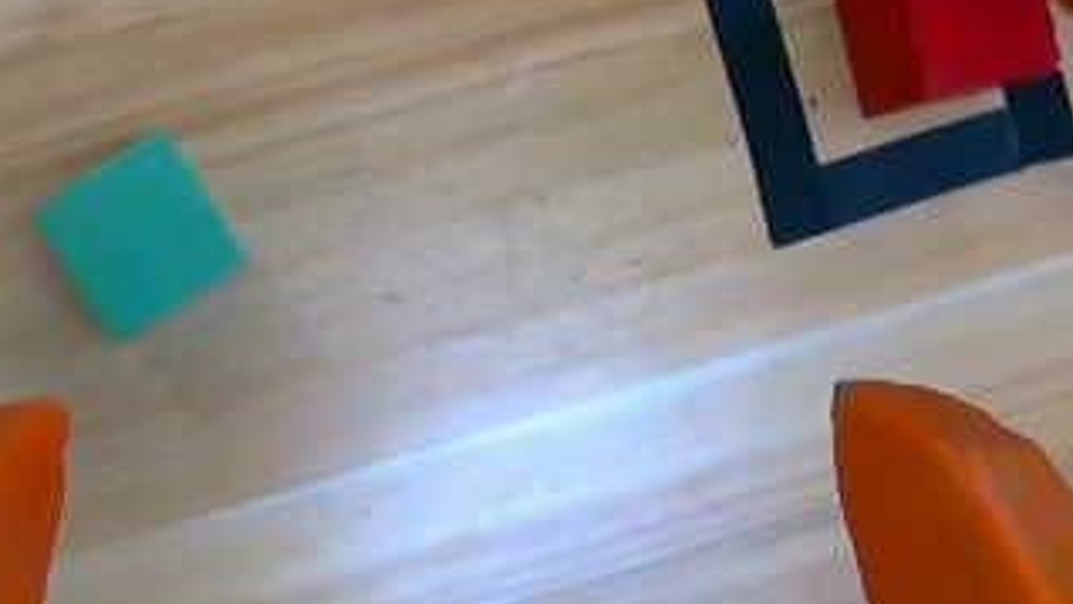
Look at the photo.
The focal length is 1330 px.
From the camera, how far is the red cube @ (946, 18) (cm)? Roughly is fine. 35
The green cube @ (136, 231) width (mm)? 42
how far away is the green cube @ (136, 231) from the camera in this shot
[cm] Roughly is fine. 34
